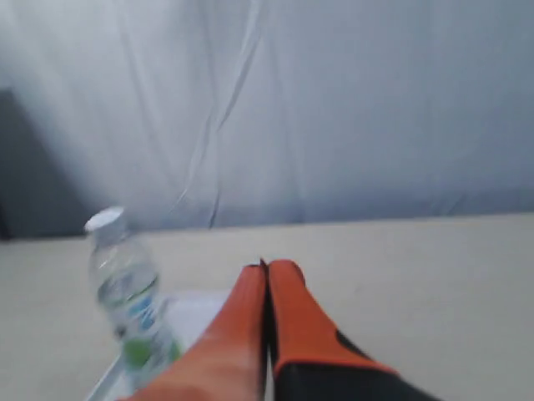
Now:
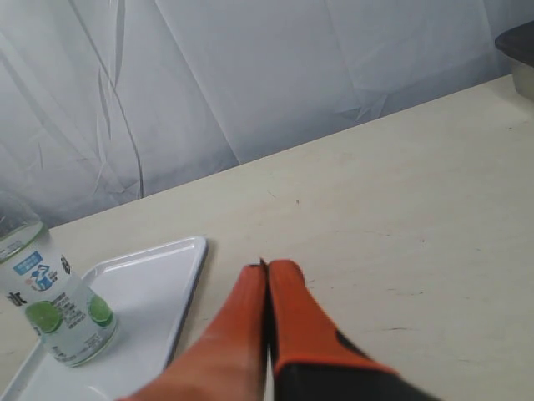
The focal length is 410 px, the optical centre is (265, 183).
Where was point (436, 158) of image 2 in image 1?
[499, 287]
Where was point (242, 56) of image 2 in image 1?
[336, 132]
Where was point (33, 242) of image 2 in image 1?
[147, 290]
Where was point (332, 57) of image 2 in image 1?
[419, 152]
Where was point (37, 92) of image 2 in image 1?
[150, 117]
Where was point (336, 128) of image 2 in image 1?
[405, 211]
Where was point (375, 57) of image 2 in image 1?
[460, 162]
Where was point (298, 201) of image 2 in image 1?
[360, 287]
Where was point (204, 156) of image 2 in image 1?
[277, 204]
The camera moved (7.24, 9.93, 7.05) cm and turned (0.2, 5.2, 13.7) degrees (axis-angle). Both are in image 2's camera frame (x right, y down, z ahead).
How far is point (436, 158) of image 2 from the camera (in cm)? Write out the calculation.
Same point in image 1: (499, 287)
Lens distortion: small
Corrected for the turn = (499, 287) rotated by (-0.2, -5.2, -13.7) degrees = (469, 232)
Parallax in y = 232 - 158 = 74 px
Pixels from centre = 232 - 183 = 49 px
Depth = (focal length * move down - pixels from centre * move ahead) / parallax = (410 * 9.93 - 49 * 7.05) / 74 = (4071.3 - 345.45) / 74 = 3725.85 / 74 = 50.3 cm
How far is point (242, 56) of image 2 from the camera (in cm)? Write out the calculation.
Same point in image 1: (336, 132)
Lens distortion: small
Corrected for the turn = (336, 132) rotated by (-0.2, -5.2, -13.7) degrees = (285, 123)
Parallax in y = 123 - 56 = 67 px
Pixels from centre = 123 - 183 = -60 px
Depth = (focal length * move down - pixels from centre * move ahead) / parallax = (410 * 9.93 - (-60) * 7.05) / 67 = (4071.3 - (-423)) / 67 = 4494.3 / 67 = 67.1 cm
